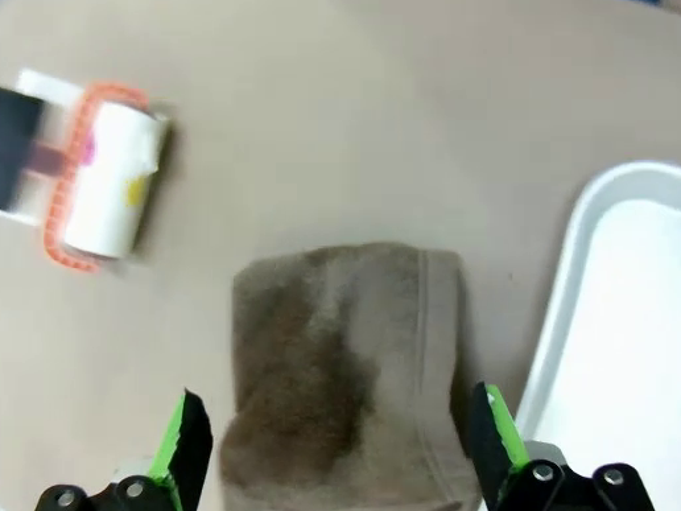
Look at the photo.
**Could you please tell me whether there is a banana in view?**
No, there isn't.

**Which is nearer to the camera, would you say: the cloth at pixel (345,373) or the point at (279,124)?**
The cloth at pixel (345,373)

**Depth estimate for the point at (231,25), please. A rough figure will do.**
0.35 m

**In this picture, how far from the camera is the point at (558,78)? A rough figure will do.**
0.26 m

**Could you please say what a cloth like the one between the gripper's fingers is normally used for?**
Wiping or drying things

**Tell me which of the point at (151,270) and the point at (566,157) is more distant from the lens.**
The point at (151,270)

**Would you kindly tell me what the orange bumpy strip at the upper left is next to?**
The orange bumpy strip is next to a white cylinder.

